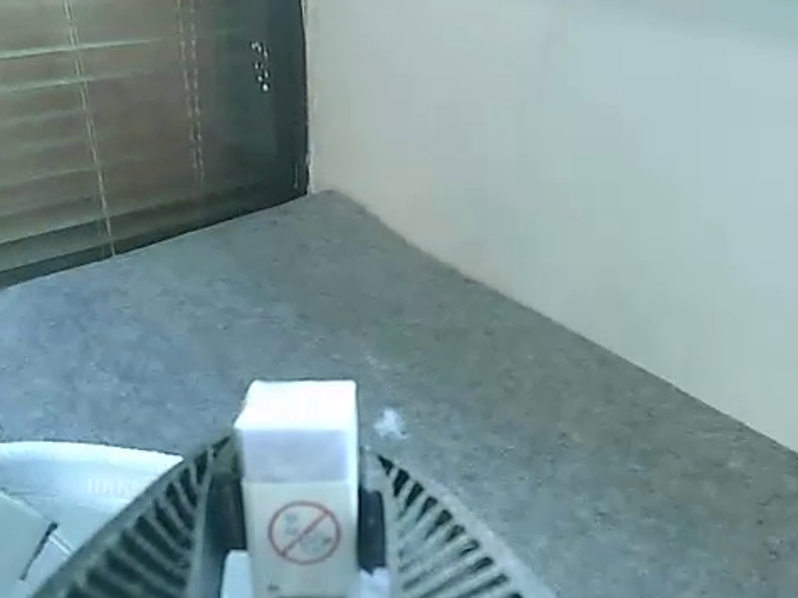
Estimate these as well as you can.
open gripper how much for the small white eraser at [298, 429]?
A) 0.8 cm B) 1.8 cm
B)
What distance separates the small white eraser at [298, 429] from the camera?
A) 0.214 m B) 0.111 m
B)
